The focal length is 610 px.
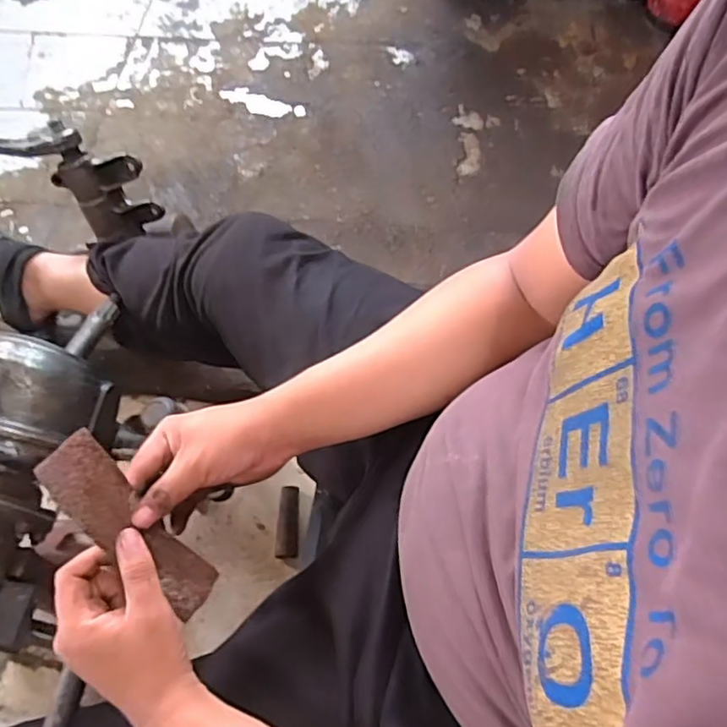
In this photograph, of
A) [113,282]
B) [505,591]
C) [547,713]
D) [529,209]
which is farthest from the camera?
[529,209]

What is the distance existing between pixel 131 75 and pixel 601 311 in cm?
130.2

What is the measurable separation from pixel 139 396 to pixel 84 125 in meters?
0.637

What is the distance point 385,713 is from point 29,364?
1.486 feet

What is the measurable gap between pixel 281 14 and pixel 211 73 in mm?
223

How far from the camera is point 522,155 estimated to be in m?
1.121

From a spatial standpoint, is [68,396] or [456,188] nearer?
[68,396]

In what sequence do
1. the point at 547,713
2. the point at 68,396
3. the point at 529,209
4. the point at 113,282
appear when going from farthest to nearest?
the point at 529,209 > the point at 113,282 > the point at 68,396 > the point at 547,713

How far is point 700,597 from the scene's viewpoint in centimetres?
20.6

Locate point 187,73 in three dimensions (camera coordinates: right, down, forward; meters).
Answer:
(-0.376, -0.617, 1.293)

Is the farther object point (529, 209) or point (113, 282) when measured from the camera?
point (529, 209)

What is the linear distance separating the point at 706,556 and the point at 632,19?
4.235 ft

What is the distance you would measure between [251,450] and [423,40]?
1108 mm

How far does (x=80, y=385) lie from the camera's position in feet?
2.030

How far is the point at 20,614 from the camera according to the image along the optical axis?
23.49 inches

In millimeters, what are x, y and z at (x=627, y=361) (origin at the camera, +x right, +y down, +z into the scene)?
(128, -1, 295)

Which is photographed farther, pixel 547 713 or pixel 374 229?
pixel 374 229

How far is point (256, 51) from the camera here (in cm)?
131.2

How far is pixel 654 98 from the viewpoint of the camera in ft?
1.045

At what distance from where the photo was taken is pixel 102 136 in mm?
1228

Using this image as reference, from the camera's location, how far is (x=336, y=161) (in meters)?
1.171

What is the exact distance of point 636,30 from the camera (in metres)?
1.170

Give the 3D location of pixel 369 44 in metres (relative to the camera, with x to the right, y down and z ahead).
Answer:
(0.014, -0.682, 1.296)
